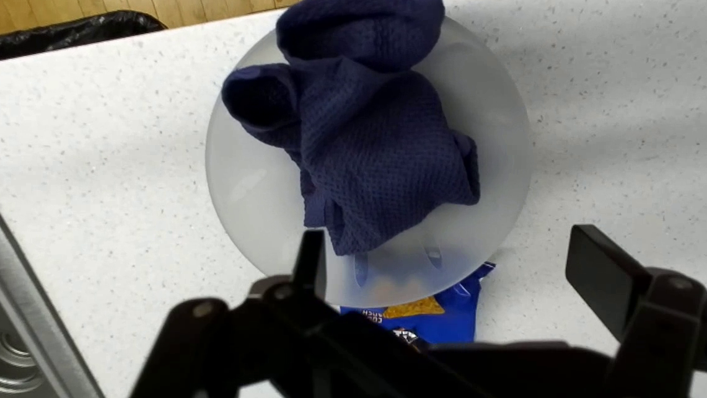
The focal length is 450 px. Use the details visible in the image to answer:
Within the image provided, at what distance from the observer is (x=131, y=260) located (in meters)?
0.408

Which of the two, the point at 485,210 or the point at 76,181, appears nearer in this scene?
the point at 485,210

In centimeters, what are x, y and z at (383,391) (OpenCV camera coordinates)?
(0.5, 3.4, 7.9)

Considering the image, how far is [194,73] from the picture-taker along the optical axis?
1.114ft

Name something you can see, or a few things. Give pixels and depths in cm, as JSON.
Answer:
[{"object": "bowl", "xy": [255, 193], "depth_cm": 31.9}, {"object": "towel", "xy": [382, 144], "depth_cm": 30.4}, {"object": "blue chip bag", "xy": [452, 317], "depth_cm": 37.9}]

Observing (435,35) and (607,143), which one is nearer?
(435,35)

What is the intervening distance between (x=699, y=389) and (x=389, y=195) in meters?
0.429

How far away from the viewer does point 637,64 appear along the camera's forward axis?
335 millimetres

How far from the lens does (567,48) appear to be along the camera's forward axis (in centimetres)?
33.0

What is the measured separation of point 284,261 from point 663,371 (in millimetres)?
262

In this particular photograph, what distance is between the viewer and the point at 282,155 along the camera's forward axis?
0.342 meters

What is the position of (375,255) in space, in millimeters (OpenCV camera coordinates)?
(17, 44, 355)

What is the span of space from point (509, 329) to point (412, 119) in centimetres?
25.5

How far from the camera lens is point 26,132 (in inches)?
14.15

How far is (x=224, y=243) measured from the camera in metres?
0.402

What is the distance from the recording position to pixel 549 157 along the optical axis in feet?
1.202

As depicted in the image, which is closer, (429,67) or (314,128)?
(314,128)

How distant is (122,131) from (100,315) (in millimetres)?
188
